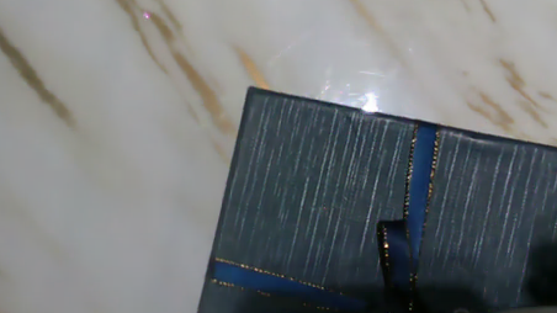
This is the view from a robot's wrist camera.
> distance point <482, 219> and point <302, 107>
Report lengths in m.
0.084 m
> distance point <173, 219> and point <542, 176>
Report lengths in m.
0.161 m
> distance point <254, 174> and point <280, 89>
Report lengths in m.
0.055 m
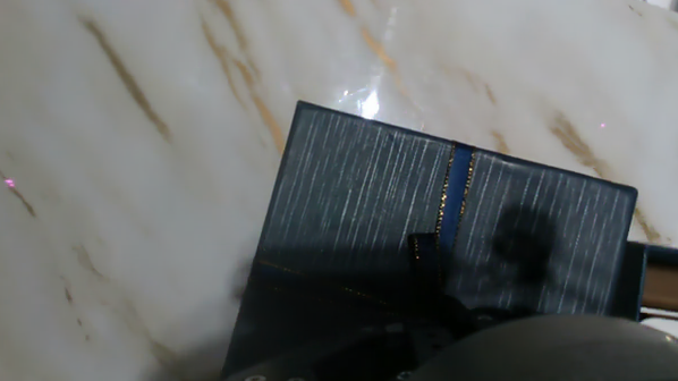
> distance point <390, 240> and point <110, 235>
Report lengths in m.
0.206 m
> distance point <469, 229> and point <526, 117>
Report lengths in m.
0.171 m
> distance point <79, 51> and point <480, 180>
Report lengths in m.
0.260 m
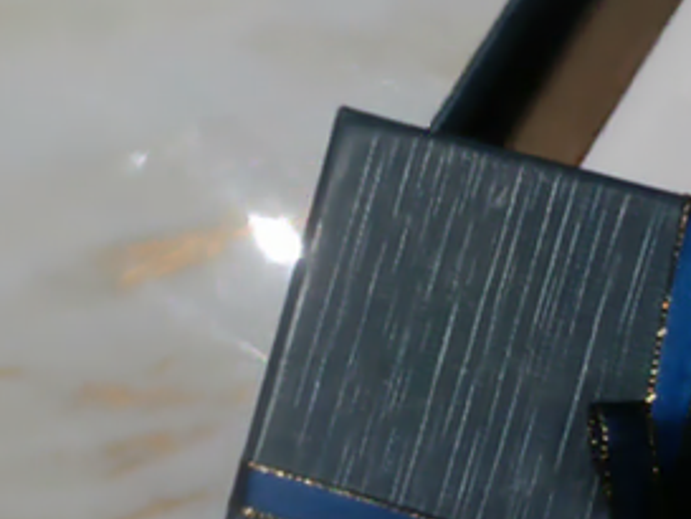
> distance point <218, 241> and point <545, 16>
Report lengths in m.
0.118 m
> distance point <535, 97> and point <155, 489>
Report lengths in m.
0.164 m
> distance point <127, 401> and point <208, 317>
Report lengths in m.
0.035 m
